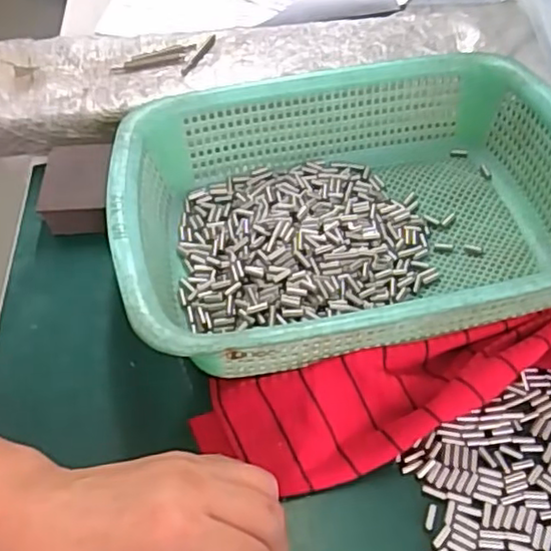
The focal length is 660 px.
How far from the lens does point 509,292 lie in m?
0.34

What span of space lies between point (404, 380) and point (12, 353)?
0.24 metres

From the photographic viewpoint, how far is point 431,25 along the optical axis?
0.59 metres

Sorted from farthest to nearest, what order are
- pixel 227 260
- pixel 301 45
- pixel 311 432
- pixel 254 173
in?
1. pixel 301 45
2. pixel 254 173
3. pixel 227 260
4. pixel 311 432

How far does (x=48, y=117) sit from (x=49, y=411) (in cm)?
22.7

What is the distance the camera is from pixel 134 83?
1.734 feet

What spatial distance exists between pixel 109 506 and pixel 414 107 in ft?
1.16

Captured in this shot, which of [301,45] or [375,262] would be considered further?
[301,45]

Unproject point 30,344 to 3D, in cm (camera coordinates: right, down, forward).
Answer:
(-15.2, 4.3, 42.2)

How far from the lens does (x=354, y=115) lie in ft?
1.61

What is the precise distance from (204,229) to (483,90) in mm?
230

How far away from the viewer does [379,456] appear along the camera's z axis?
0.36m

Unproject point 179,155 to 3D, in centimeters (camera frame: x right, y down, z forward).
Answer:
(-6.8, -8.6, 47.7)

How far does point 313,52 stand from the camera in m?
0.56

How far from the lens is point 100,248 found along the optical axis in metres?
0.47

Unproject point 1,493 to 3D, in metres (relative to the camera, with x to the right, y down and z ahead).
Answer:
(-0.118, 0.094, 0.296)

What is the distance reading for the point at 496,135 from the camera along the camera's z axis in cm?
48.2

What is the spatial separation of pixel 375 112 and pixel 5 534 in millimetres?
363

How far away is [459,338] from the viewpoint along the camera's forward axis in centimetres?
37.9

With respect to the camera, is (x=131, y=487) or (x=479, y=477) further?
(x=479, y=477)

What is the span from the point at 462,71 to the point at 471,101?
0.03 meters

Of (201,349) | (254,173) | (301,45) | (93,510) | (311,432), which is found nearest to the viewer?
(93,510)

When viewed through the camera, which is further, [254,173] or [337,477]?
[254,173]
